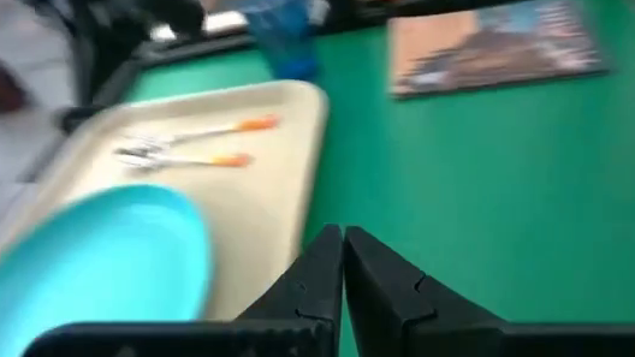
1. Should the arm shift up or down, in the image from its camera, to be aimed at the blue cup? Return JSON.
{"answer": "up"}
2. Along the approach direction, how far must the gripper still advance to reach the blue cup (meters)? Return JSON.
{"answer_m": 0.387}
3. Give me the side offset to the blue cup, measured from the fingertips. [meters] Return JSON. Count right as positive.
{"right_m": -0.051}
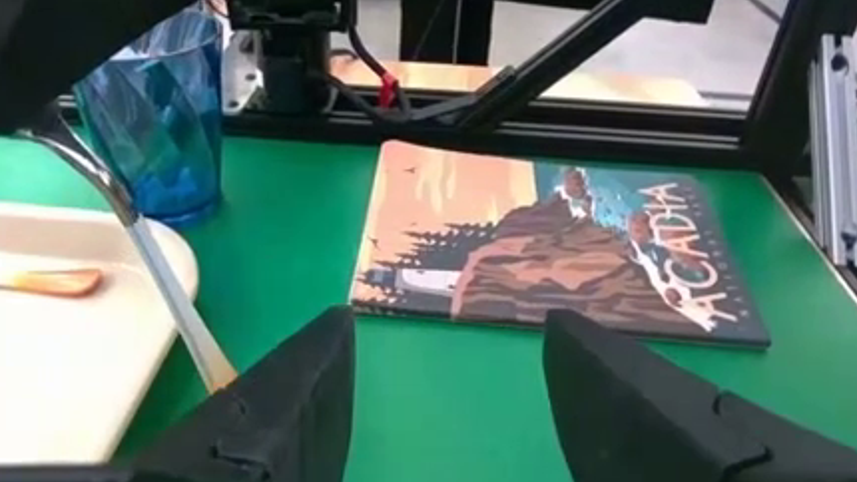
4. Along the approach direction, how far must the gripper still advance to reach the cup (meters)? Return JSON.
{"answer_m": 0.251}
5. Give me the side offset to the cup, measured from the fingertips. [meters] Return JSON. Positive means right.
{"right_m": -0.144}
